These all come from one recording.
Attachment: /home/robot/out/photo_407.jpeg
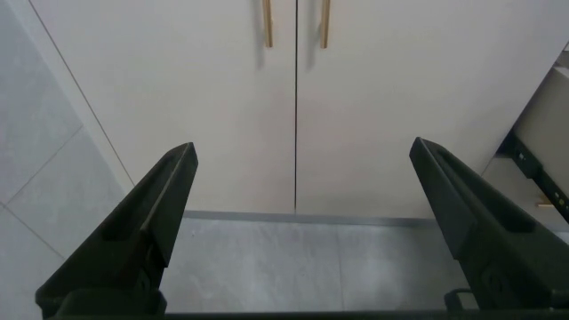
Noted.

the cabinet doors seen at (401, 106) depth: 49.5 centimetres
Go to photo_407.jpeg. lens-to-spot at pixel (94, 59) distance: 47.4 centimetres
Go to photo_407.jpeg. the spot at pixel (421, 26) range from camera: 40.3 centimetres
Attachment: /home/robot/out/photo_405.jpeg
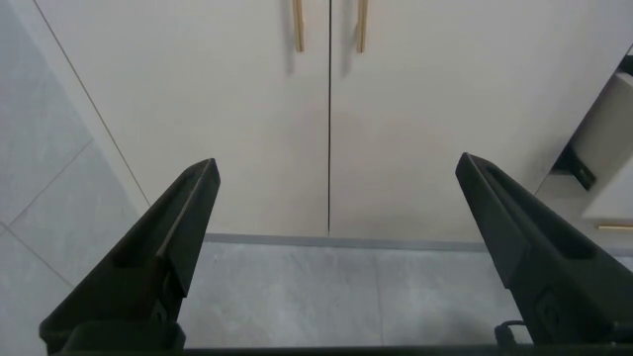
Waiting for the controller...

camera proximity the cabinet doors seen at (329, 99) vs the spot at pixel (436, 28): the spot at pixel (436, 28)
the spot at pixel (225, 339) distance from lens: 68.1 centimetres
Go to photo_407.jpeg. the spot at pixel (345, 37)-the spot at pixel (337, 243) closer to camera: the spot at pixel (345, 37)
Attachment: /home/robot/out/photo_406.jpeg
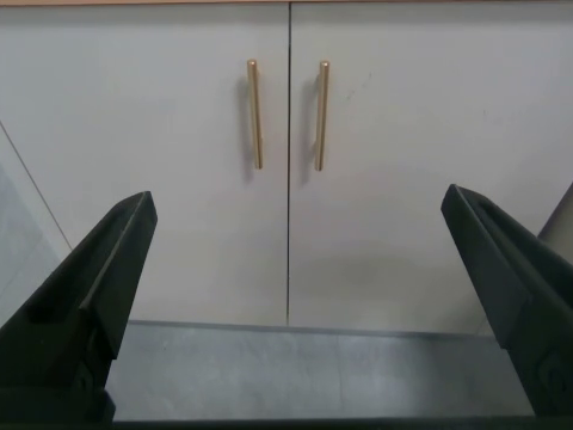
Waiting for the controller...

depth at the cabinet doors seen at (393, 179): 54.4 centimetres
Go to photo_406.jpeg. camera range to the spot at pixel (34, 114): 49.3 centimetres
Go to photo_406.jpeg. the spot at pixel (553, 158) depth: 51.2 centimetres
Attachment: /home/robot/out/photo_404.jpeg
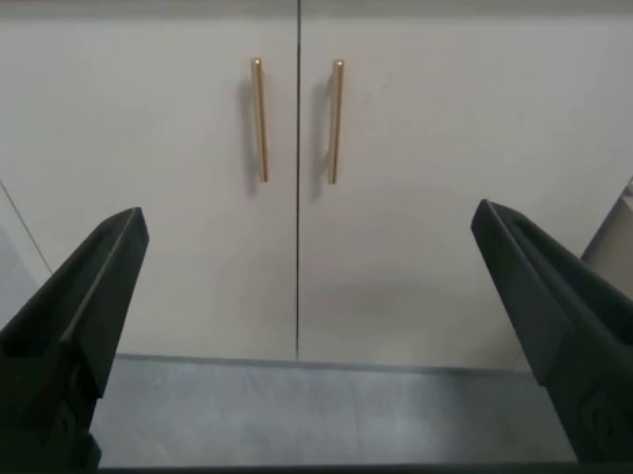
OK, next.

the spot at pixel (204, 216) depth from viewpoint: 57.5 centimetres
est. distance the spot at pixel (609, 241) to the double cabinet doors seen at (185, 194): 54.4 centimetres
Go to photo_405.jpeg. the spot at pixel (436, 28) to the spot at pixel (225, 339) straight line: 68.2 centimetres
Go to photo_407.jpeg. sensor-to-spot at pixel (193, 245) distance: 78.2 centimetres
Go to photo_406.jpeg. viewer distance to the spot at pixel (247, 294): 75.1 centimetres
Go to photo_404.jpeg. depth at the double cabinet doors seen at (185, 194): 54.9 centimetres
